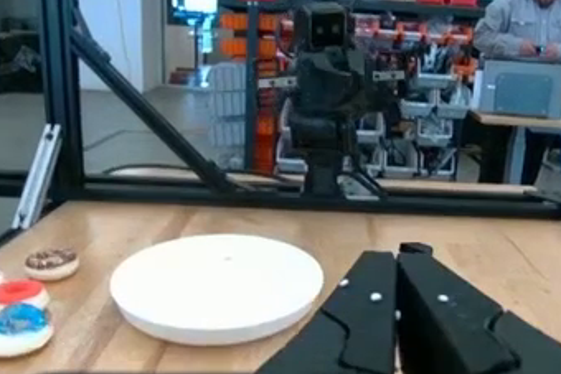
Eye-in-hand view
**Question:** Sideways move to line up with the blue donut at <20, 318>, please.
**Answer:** 26.2 centimeters to the left.

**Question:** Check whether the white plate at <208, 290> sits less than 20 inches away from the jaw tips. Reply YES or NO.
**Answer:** YES.

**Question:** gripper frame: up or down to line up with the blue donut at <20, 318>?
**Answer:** Down.

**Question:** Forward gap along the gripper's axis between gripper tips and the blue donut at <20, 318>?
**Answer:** ~25.2 centimeters.

